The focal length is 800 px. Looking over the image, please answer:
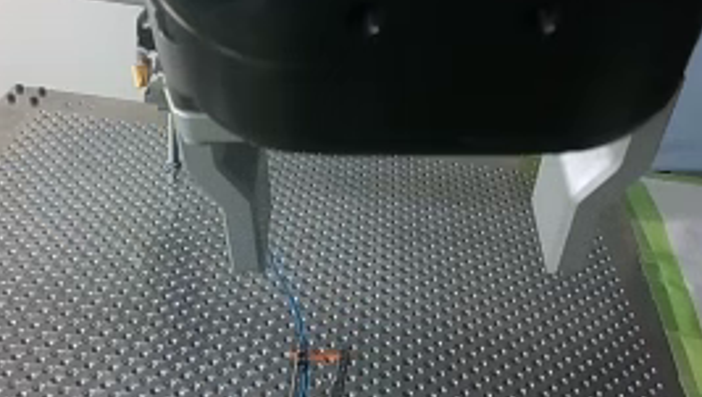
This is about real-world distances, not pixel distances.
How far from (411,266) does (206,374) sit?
263mm

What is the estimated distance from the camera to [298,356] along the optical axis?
0.701 m

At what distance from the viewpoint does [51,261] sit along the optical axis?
0.776 metres

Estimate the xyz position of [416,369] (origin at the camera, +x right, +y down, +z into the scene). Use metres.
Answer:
(0.058, 0.152, 0.708)

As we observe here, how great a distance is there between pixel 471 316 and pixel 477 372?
0.078 meters

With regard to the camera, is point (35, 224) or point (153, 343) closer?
point (153, 343)

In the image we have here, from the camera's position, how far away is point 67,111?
104.9cm

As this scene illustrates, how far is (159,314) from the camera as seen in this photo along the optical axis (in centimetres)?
73.0

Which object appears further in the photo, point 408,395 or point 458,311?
point 458,311

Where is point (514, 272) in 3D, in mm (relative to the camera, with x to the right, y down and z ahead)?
(174, 79, 852)

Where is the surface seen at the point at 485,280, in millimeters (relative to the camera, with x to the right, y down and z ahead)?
(140, 85, 834)

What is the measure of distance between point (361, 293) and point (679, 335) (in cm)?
31.8

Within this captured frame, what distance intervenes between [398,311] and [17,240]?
0.387m

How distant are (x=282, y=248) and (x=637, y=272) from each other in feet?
1.279

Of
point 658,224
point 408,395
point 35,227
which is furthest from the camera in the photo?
point 658,224

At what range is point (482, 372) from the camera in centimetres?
71.3

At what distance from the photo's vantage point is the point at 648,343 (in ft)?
2.549

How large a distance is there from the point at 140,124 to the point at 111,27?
0.564 m

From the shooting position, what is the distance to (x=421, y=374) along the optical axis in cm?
70.2

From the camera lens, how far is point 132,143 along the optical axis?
0.996 meters

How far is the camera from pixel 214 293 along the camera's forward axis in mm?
766

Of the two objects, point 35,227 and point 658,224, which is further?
point 658,224

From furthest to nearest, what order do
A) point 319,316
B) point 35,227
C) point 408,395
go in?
point 35,227, point 319,316, point 408,395
